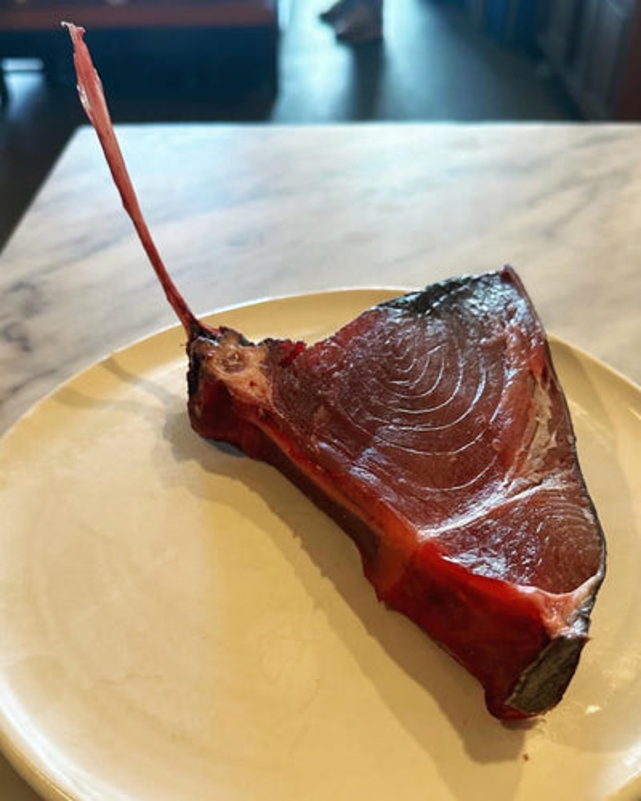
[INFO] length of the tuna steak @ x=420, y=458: 10.6 inches
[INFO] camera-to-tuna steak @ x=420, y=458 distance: 16.4 inches
